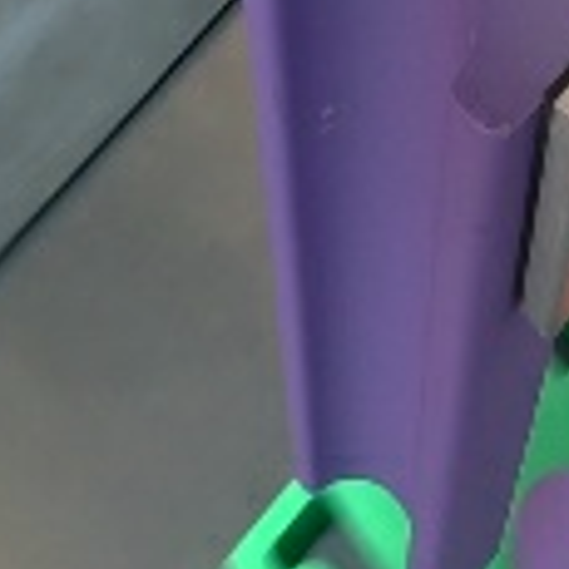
What's the distance from my viewpoint to pixel column 343, row 22? Use centimeters.
Answer: 14.4 cm
Which is closest to the camera between pixel column 56, row 66 and pixel column 249, row 437?
Answer: pixel column 249, row 437
Estimate the distance that separates pixel column 314, row 225 and pixel column 294, row 289. Use centimeters.
Answer: 1.5 cm
Find how much deeper pixel column 51, row 165 is than pixel column 145, row 472 in this image. Use centimeters.
Answer: 7.2 cm
From this vantage point, how far off is pixel column 294, row 289? Use centimeters.
Answer: 18.1 cm
Pixel column 314, row 225 — depth? Use centimeters.
Answer: 17.2 cm
